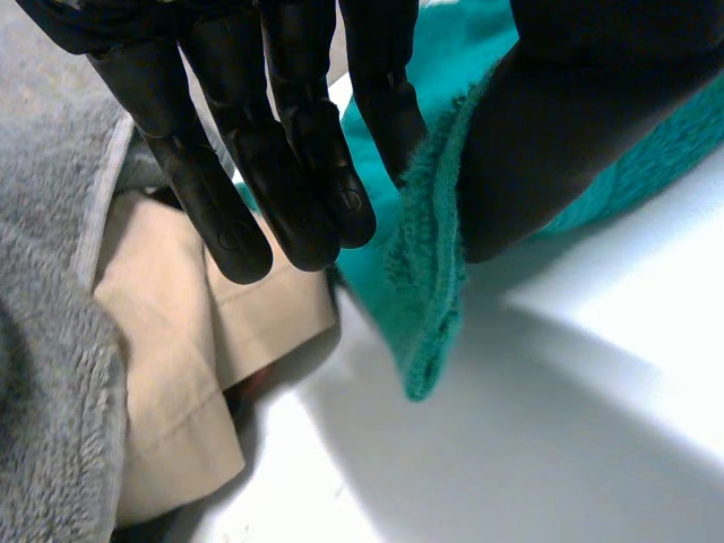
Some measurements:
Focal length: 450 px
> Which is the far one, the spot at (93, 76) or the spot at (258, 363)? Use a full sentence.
Of the two, the spot at (93, 76) and the spot at (258, 363), the farther is the spot at (93, 76).
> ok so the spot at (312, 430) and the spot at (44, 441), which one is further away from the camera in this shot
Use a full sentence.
Of the spot at (312, 430) and the spot at (44, 441), the one sitting further away is the spot at (312, 430).
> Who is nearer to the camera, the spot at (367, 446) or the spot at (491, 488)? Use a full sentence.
Of the spot at (367, 446) and the spot at (491, 488), the lower depth value goes to the spot at (491, 488).
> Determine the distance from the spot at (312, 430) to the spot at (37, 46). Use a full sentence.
The real-world distance between the spot at (312, 430) and the spot at (37, 46) is approximately 0.62 meters.
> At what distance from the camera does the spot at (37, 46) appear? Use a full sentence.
The spot at (37, 46) has a depth from the camera of 0.53 meters.
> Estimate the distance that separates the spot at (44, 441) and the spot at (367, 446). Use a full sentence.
Going straight from the spot at (44, 441) to the spot at (367, 446) covers 0.10 meters.
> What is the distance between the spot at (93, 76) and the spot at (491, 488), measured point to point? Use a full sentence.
Measured in 3D, the distance from the spot at (93, 76) to the spot at (491, 488) is 0.66 meters.
